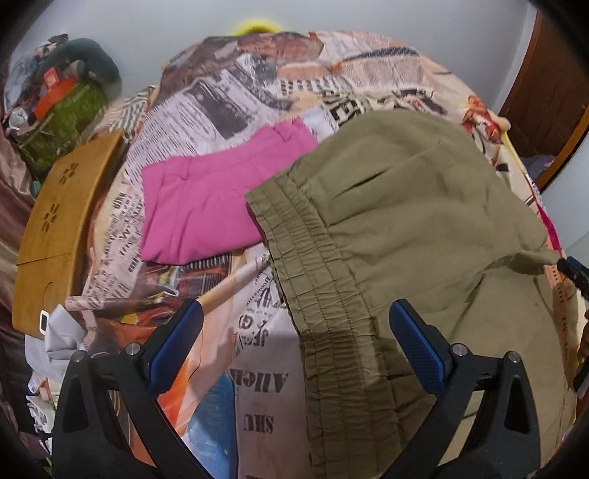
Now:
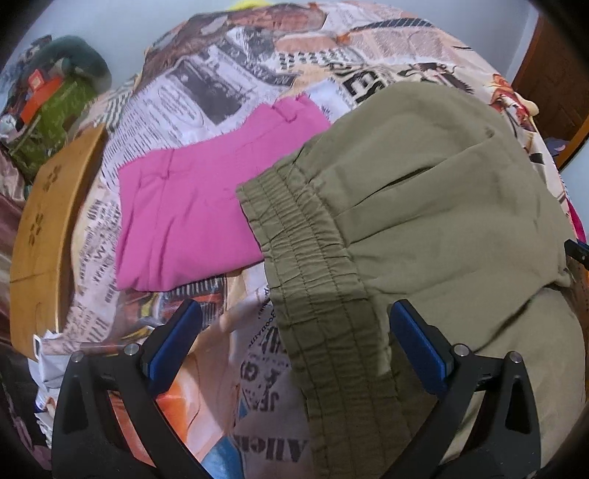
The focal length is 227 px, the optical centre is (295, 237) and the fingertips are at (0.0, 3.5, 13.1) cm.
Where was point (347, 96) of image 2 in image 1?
[332, 121]
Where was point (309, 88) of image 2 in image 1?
[302, 113]
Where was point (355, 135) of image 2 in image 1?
[332, 153]
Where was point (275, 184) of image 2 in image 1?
[274, 190]
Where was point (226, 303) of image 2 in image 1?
[230, 273]
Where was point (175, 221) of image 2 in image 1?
[193, 212]
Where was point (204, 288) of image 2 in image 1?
[213, 263]
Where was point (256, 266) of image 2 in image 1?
[256, 246]
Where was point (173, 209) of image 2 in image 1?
[192, 203]
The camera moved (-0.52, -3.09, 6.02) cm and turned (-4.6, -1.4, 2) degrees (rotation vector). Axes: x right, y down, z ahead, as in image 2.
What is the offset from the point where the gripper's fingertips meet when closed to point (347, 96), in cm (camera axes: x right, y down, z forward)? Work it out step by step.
Match in image 1: (332, 121)
Lens distortion: too large to triangulate
Depth by eye ~ 21.2 cm
Right of the camera ~ 5.8 cm
Down from the camera ~ -15.6 cm
From the fingertips = (right, down, depth) - fingertips = (5.8, -15.6, 21.2) - (0.0, 3.5, 13.1) = (5.8, -19.1, 8.1) cm
Between the fingers? no
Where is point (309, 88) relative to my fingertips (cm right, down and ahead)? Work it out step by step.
Match in image 1: (302, 113)
Lens distortion: too large to triangulate
Depth by eye ~ 23.7 cm
Right of the camera ~ 1.6 cm
Down from the camera ~ -18.5 cm
From the fingertips = (right, down, depth) - fingertips = (1.6, -18.5, 23.7) - (0.0, 3.5, 13.1) = (1.6, -22.0, 10.6) cm
Between the fingers? no
